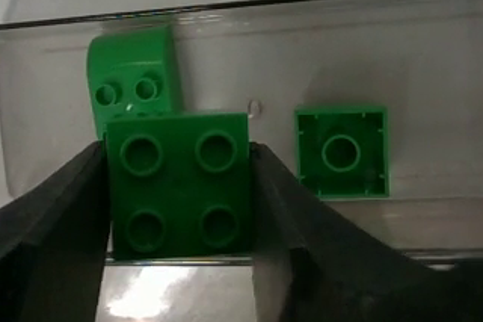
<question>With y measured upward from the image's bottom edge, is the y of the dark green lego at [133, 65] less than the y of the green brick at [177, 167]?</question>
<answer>no</answer>
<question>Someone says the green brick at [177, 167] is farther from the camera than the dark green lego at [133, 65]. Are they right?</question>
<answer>no</answer>
